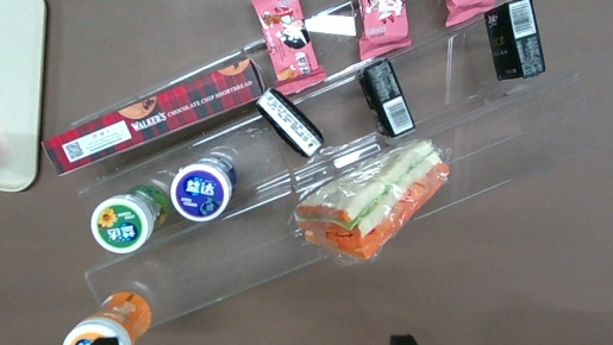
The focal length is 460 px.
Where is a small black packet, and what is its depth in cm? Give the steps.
Position in the image: (512, 22)
Edge pixels: (507, 3), (522, 78)
Size in pixels = sqrt((522 - 507)^2 + (78 - 3)^2) = 76 px
Actual size ≈ 7.1 cm
Depth = focal length * actual size / size in pixels = 460 * 7.1 / 76 = 43.0 cm
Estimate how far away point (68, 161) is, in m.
0.482
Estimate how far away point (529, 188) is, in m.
0.596
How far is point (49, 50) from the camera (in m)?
0.573
